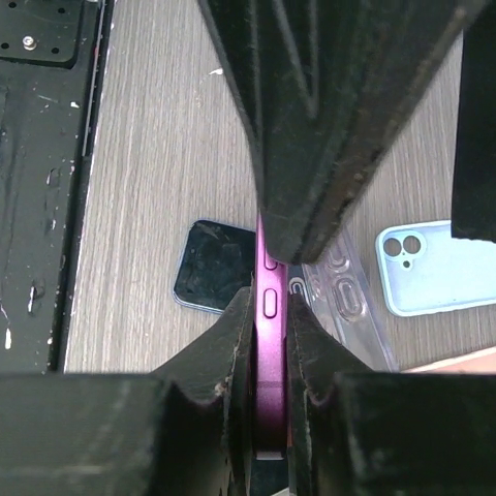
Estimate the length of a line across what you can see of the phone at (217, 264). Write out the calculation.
Physical span: about 6.9 cm
Edges: (206, 310), (227, 225)
Span in the image = sqrt((227 - 206)^2 + (310 - 225)^2) = 88 px
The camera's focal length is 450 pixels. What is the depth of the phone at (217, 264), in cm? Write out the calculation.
Depth = focal length * physical span / span in the image = 450 * 6.9 / 88 = 35.3 cm
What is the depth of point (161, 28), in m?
0.404
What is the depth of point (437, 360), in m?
0.368
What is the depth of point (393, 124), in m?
0.069
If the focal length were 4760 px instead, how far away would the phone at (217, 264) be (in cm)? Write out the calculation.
Depth = focal length * physical span / span in the image = 4760 * 6.9 / 88 = 373.2 cm
